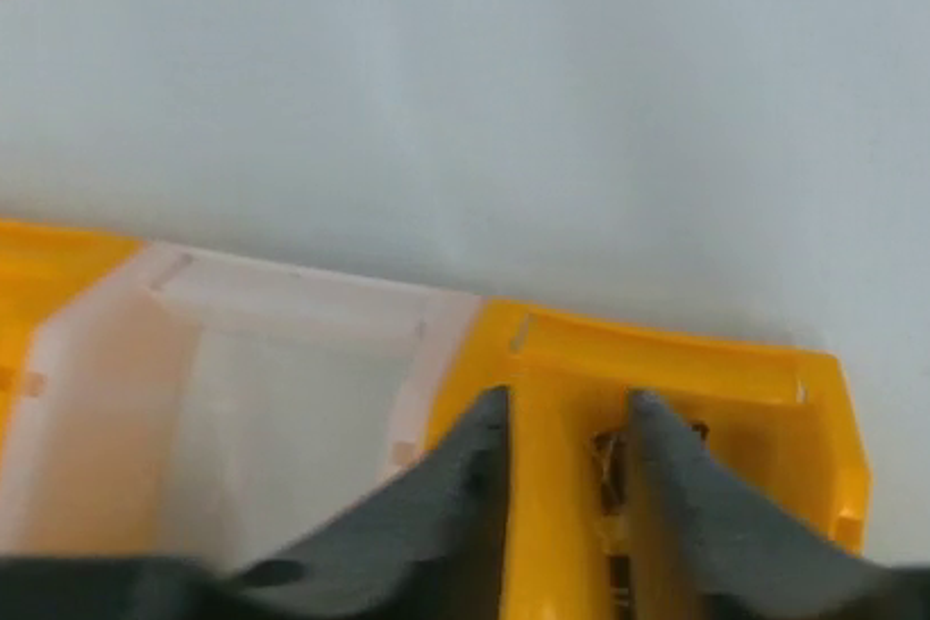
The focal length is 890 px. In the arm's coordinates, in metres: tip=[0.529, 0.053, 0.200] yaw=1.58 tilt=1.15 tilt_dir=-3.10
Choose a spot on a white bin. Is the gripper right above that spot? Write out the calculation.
White bin: at (218, 400)
Going straight down, the gripper lands at: (608, 481)
Offset right in the image ≈ -0.143 m
Offset up in the image ≈ 0.030 m
Image right, in the arm's axes = (cos(yaw), sin(yaw)) = (cos(1.58), sin(1.58)) = (-0.009, 1.000)
Image up, in the arm's axes = (-sin(yaw), cos(yaw)) = (-1.000, -0.009)
Move = offset right × image right + offset up × image up = -0.143 × (-0.009, 1.000) + 0.030 × (-1.000, -0.009) = (-0.029, -0.143) m
Target = tip + move = (0.529, 0.053) + (-0.029, -0.143) = (0.500, -0.090) m
Distance to move = √((-0.029)² + (-0.143)²) = 0.146 m
Lined up (within 0.02 m)? 0.146 ≥ 0.02, so no
